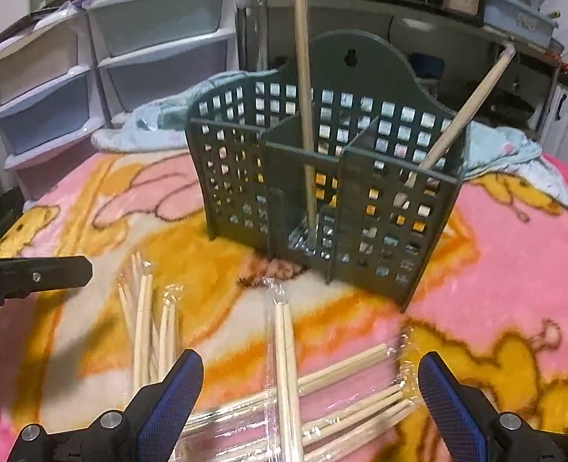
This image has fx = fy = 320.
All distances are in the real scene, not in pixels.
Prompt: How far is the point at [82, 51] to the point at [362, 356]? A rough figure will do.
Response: Roughly 885mm.

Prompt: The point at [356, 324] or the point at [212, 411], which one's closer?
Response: Closer: the point at [212, 411]

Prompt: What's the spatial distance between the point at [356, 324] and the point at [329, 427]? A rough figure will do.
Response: Straight line: 74mm.

